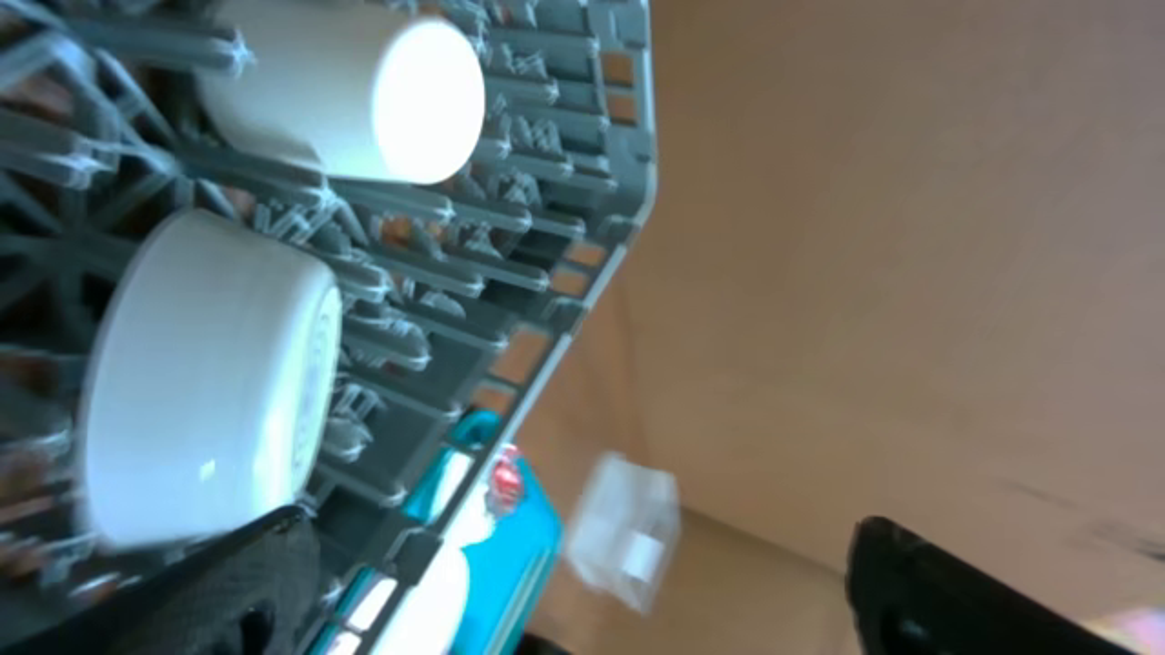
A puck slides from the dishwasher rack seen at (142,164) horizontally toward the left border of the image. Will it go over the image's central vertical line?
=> no
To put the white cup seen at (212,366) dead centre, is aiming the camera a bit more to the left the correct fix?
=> yes
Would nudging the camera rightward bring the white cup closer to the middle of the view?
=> no
